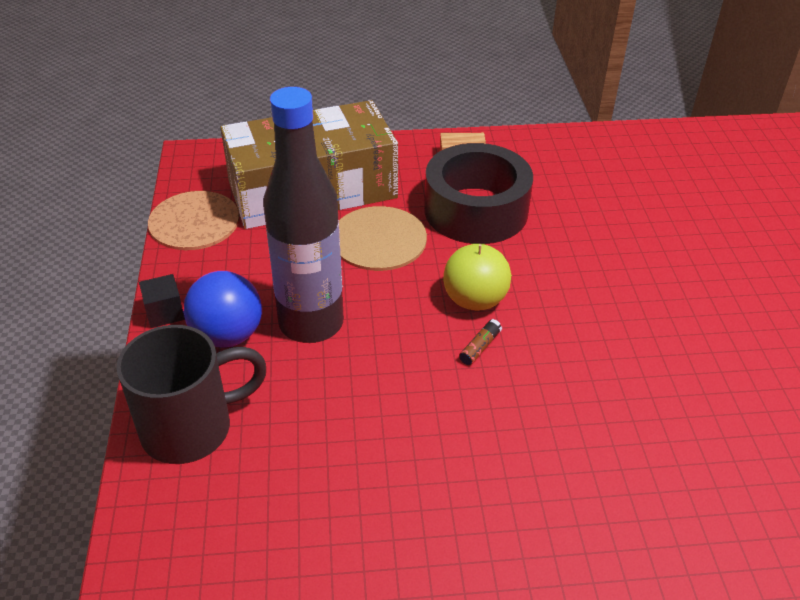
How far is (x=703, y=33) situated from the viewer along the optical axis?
2.472 m

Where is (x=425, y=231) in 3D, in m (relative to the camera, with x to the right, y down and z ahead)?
(0.026, -0.070, 0.876)

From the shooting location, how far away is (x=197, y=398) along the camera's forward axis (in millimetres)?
635

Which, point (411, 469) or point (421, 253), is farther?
point (421, 253)

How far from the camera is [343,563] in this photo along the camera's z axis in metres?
0.616

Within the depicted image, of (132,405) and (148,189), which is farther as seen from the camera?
(148,189)

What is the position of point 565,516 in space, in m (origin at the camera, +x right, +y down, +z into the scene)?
(0.124, 0.162, 0.645)

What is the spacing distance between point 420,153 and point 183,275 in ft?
1.021

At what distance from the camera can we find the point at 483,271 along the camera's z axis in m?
0.762

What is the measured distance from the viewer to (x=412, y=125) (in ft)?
6.947

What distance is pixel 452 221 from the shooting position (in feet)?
2.814

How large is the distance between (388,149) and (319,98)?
1392 mm

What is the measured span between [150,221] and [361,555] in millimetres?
437

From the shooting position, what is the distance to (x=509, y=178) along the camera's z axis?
90.0cm

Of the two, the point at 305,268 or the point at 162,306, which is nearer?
the point at 305,268

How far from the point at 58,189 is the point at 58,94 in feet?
1.365

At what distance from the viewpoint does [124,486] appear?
661 mm
